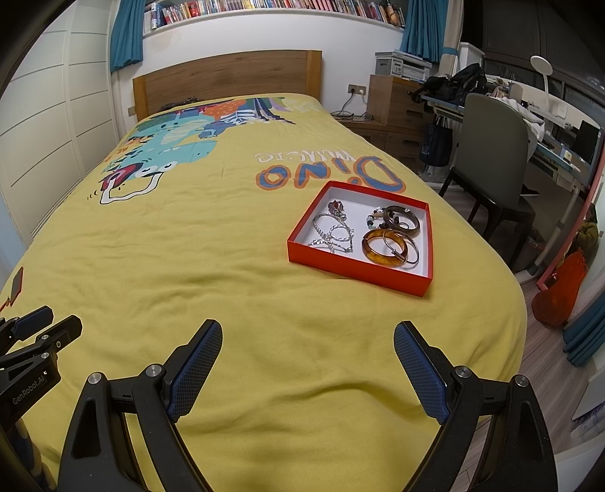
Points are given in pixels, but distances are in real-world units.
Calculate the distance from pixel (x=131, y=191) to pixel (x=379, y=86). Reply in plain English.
Somewhere around 1901 mm.
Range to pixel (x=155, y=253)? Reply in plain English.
339 mm or so.
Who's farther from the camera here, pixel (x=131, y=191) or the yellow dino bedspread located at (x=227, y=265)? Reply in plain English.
It's pixel (x=131, y=191).
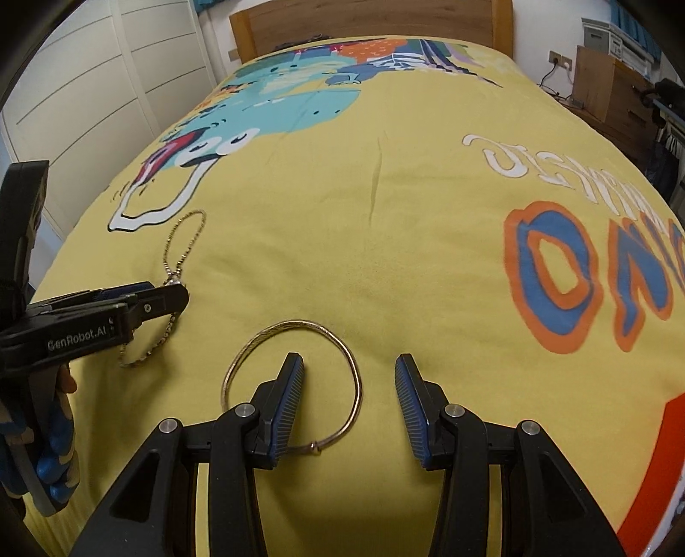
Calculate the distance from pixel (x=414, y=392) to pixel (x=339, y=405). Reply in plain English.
Somewhere around 37 mm.
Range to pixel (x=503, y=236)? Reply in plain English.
145 mm or so.
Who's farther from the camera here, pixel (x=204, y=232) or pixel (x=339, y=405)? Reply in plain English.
It's pixel (x=204, y=232).
